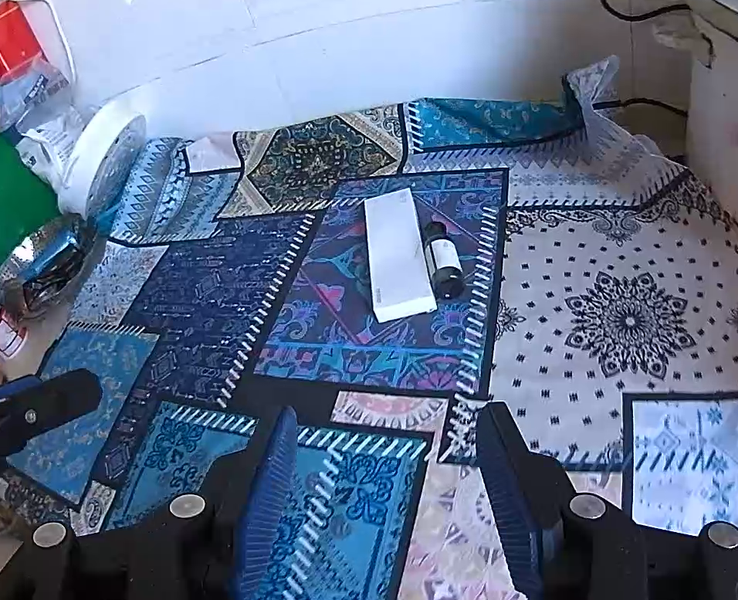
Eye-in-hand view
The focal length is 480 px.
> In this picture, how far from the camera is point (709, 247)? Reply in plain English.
The distance from the camera to point (709, 247) is 33.2 centimeters.
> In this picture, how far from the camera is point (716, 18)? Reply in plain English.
The distance from the camera to point (716, 18) is 22.6 centimeters.
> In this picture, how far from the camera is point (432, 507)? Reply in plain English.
The distance from the camera to point (432, 507) is 28.1 centimeters.
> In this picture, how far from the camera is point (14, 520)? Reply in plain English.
The distance from the camera to point (14, 520) is 35.7 centimeters.
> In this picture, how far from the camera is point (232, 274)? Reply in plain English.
The distance from the camera to point (232, 274) is 50.0 centimeters.
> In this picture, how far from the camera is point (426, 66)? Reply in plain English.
The distance from the camera to point (426, 66) is 49.8 centimeters.
